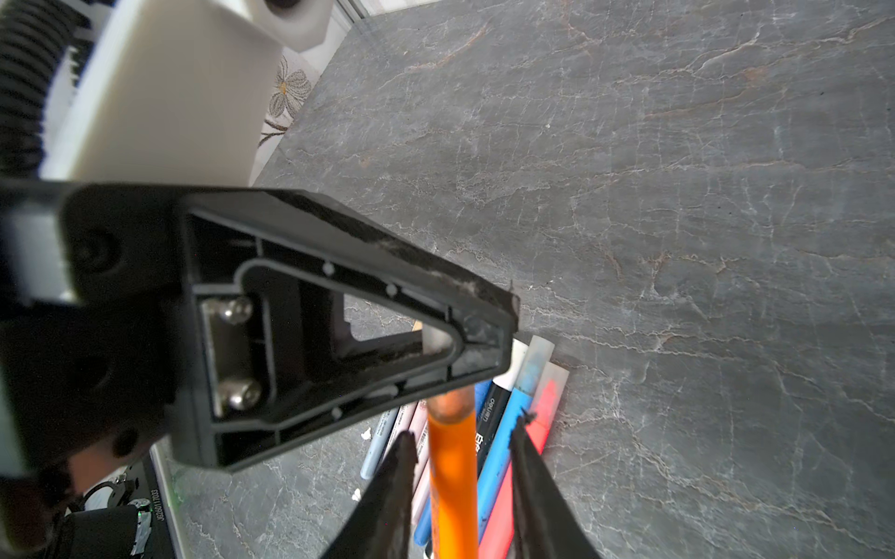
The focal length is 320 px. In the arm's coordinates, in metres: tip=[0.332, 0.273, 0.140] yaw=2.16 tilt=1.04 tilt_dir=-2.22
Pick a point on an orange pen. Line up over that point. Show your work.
Orange pen: at (453, 480)
Where the gripper would land: (457, 451)
Offset right in the image ~ -0.001 m
Offset up in the image ~ -0.007 m
Image right, in the arm's axes = (cos(yaw), sin(yaw)) = (cos(2.16), sin(2.16)) = (-0.556, 0.831)
Image up, in the arm's axes = (-sin(yaw), cos(yaw)) = (-0.831, -0.556)
Move = offset right * image right + offset up * image up = -0.001 * (-0.556, 0.831) + (-0.007) * (-0.831, -0.556) = (0.006, 0.003) m
Goal = tip + move = (0.332, 0.273) + (0.006, 0.003) = (0.338, 0.276) m
Length of the move = sqrt(0.006**2 + 0.003**2) = 0.007 m
Already lined up (within 0.02 m)? 0.007 < 0.02, so yes
